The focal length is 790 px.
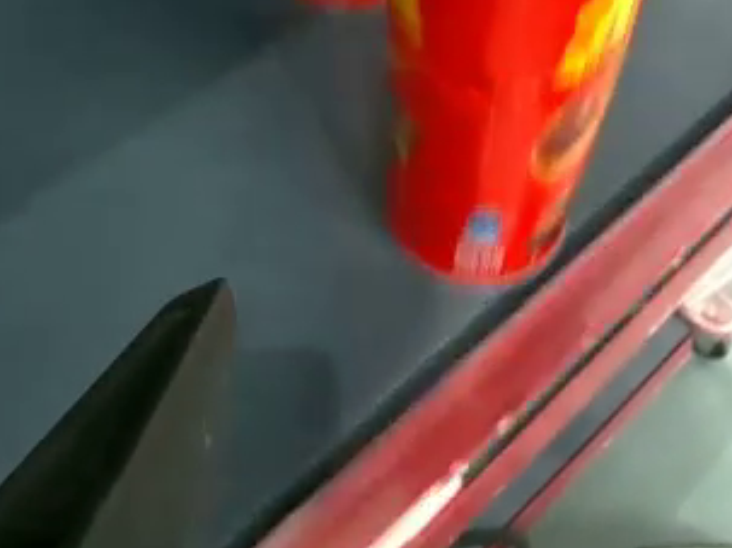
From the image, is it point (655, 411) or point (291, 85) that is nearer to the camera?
point (291, 85)

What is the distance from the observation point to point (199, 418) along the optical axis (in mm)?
112

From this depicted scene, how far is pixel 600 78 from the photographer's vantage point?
198 mm

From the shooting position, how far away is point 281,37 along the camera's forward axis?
336mm

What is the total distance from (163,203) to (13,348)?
70mm

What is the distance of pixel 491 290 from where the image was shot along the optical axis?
278 millimetres

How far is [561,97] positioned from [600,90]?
0.014m

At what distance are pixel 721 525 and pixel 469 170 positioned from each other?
3.826ft

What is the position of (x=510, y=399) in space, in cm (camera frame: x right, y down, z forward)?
(5.4, 4.6, 28.6)

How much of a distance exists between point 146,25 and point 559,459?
37.08 inches

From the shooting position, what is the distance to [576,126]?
211mm

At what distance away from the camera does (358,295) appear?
0.918 feet

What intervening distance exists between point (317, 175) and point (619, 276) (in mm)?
122

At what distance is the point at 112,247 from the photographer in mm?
294

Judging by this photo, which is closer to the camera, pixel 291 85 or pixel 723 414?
pixel 291 85

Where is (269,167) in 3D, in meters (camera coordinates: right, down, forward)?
(-0.034, -0.039, 0.308)

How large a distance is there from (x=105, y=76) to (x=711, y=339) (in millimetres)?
1098

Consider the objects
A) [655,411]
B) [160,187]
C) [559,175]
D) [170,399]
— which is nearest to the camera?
[170,399]

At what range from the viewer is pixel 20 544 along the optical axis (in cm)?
8.4

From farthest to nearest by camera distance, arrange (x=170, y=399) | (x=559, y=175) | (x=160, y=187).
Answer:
(x=160, y=187) → (x=559, y=175) → (x=170, y=399)

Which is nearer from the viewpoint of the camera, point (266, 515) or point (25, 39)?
point (266, 515)

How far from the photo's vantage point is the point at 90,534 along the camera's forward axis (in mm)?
82

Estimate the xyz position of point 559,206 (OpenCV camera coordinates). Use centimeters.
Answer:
(6.2, -2.2, 25.0)
